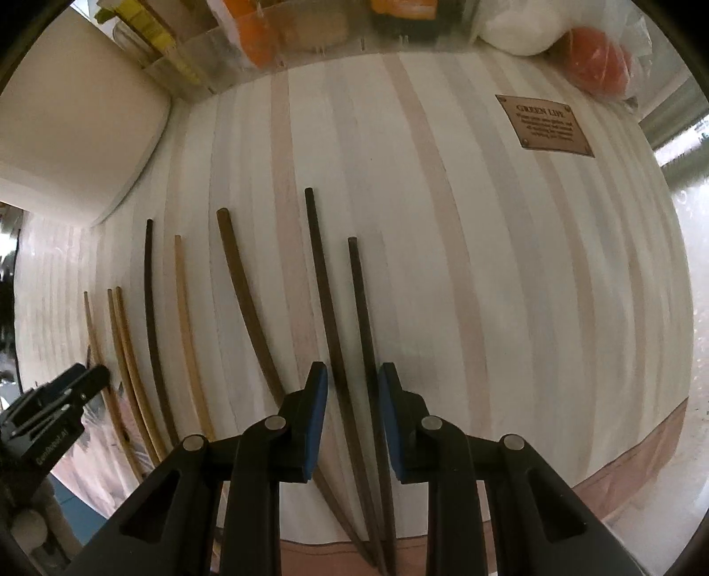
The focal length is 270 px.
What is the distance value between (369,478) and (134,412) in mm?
160

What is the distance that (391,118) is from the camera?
0.134 m

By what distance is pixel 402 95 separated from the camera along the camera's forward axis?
133 mm

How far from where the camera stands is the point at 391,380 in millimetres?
104

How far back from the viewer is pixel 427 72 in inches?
5.21

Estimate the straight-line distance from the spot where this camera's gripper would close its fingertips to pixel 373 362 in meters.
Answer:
0.011

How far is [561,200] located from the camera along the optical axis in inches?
4.85

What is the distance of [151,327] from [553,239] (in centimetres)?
25.1

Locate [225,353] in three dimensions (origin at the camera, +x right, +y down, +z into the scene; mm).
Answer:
(-71, 29, 137)

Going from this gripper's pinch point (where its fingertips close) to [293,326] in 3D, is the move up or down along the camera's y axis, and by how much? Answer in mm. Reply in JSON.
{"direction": "up", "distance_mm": 24}

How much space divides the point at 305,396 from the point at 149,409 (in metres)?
0.139

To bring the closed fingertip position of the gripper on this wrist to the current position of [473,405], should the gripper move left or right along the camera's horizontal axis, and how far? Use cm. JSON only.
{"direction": "right", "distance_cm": 6.0}

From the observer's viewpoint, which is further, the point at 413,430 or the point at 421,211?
the point at 421,211

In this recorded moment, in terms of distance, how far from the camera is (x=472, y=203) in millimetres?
128

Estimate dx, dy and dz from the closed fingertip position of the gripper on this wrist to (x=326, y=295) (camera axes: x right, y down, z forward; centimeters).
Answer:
(-1.4, -3.9, 0.4)

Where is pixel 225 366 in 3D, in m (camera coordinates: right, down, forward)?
(-0.071, 0.036, 0.137)

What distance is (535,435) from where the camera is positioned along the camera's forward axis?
0.392 ft

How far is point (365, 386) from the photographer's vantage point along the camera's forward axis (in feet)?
0.427

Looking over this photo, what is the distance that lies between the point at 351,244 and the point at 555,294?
0.116 metres

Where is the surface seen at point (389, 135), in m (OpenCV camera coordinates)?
(0.020, -0.093, 0.133)

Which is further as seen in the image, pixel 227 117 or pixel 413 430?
pixel 227 117

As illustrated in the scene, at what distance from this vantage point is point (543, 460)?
53 mm

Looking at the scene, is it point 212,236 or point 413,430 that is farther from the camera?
point 212,236

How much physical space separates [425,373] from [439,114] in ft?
0.488

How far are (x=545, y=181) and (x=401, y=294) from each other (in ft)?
0.382
